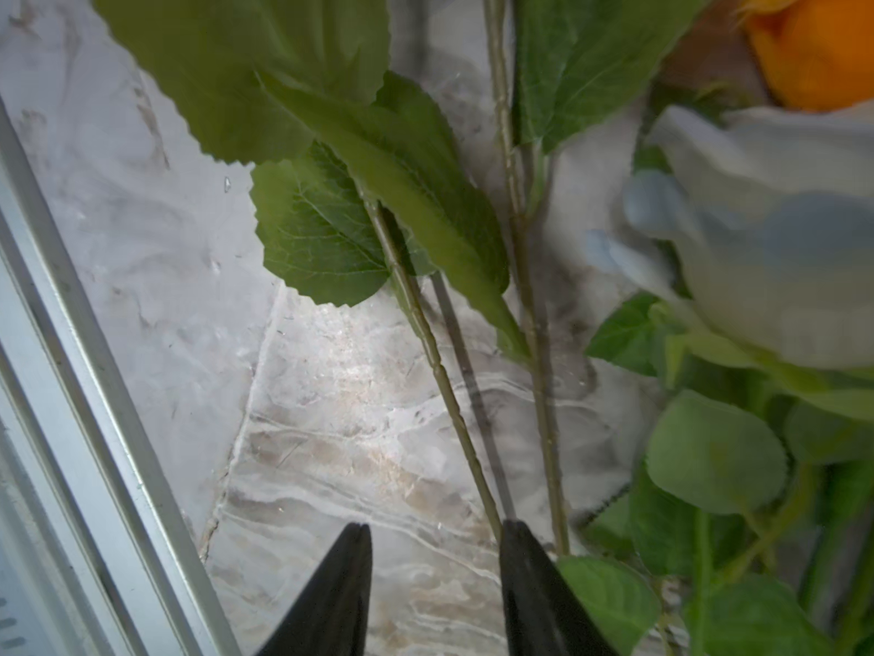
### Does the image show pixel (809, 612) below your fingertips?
Yes

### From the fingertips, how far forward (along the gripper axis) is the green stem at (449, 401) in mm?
Approximately 56 mm

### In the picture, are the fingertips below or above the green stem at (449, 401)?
Below

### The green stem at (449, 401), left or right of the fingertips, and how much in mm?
Right by 4 mm

